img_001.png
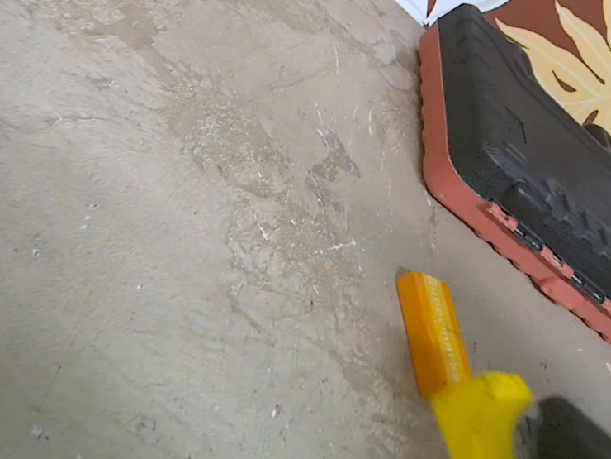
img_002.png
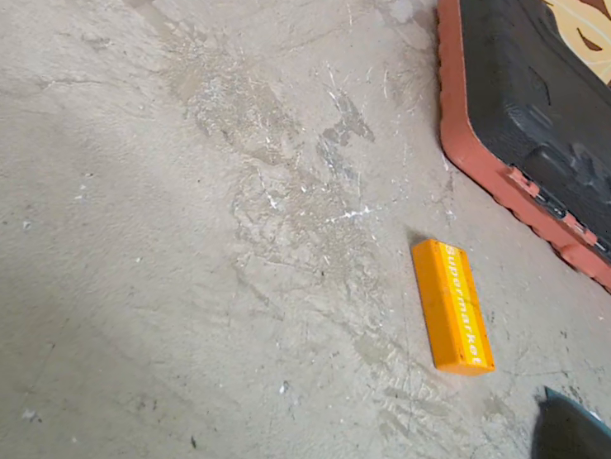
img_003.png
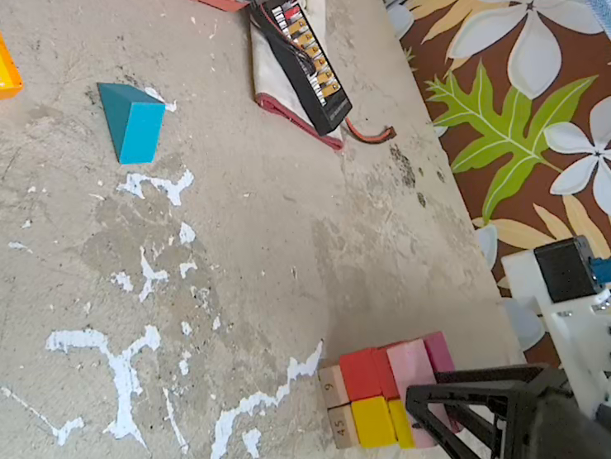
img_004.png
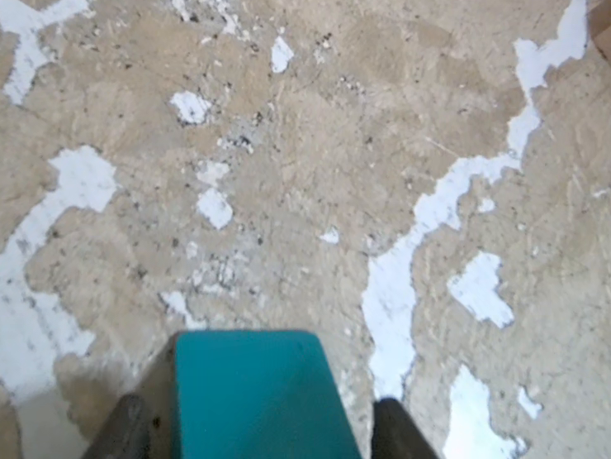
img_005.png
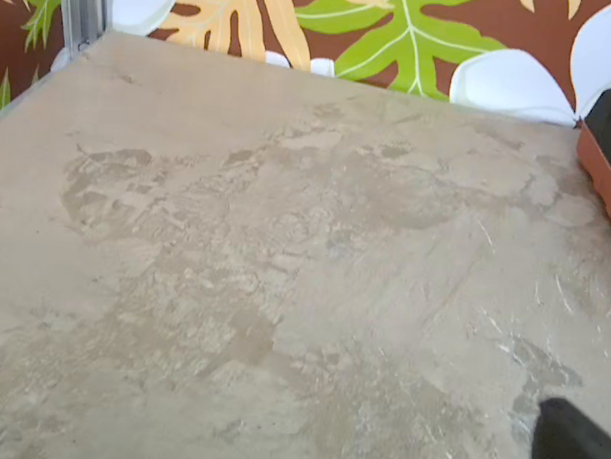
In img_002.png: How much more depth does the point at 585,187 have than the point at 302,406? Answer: My estimate is 13.3 cm.
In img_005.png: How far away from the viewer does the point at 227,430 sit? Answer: Roughly 24.3 cm from the viewpoint.
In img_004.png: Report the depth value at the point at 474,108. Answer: The point at 474,108 sits about 14.8 cm away.
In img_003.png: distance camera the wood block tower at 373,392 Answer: Its depth is about 42.7 cm.
